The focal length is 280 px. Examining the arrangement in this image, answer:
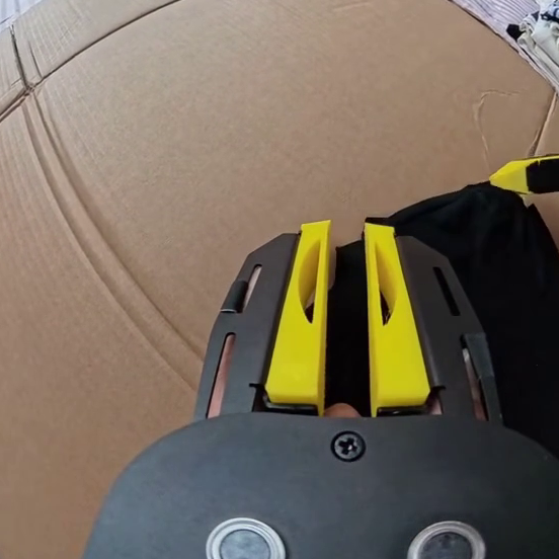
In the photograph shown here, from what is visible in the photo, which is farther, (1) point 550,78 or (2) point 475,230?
(1) point 550,78

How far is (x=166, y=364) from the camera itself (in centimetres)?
22.5

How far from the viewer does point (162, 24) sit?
288mm

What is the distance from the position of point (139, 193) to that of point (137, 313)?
108 mm

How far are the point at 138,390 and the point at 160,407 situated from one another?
0.023 meters

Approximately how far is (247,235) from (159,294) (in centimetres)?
9.1

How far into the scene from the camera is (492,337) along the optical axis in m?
0.212

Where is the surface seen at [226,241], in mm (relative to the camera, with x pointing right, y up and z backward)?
(-46, 32, -246)

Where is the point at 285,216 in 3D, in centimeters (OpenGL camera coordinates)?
(0.4, 5.7, -25.2)

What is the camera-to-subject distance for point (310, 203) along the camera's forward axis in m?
0.256

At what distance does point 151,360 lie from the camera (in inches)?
8.85

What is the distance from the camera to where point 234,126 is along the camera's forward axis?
26.6 cm

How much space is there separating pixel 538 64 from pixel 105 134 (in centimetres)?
94.4

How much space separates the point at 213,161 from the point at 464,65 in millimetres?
444

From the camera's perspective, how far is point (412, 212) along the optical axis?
0.777 ft

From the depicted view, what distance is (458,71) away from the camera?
1.017 ft

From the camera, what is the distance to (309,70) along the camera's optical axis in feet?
0.942

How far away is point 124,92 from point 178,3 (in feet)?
0.684

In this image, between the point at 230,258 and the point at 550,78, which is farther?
the point at 550,78

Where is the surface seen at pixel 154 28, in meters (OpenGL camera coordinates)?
(-0.201, 0.334, -0.286)

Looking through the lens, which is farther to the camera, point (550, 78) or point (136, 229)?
point (550, 78)
